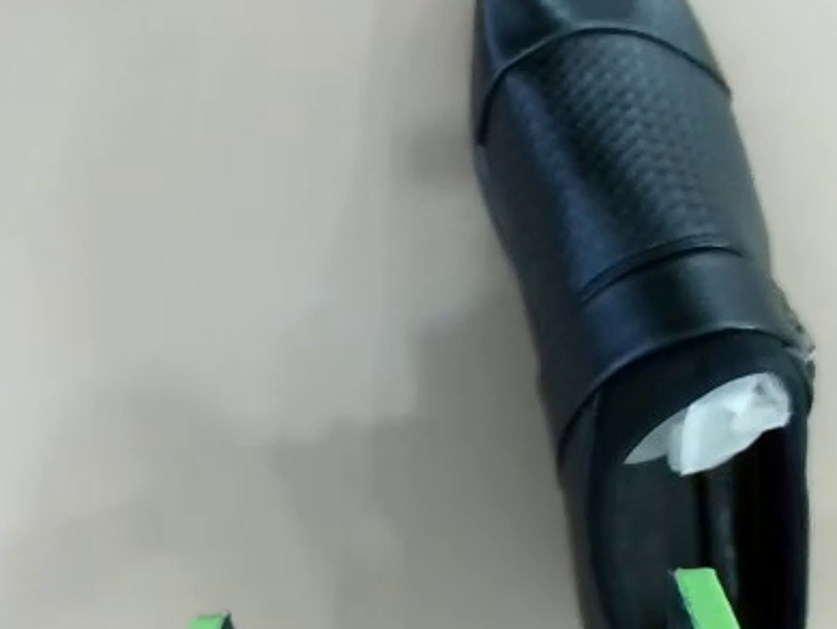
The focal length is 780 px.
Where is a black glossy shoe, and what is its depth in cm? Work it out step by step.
Position in the image: (617, 179)
Edges: (530, 324), (768, 267)
Size in the image = sqrt((768 - 530)^2 + (324 - 267)^2) = 245 px
Real size ≈ 6.9 cm
Depth = focal length * real size / size in the image = 780 * 6.9 / 245 = 22.0 cm
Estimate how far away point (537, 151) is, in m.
0.216
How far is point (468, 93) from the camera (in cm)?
25.1
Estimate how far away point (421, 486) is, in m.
0.278
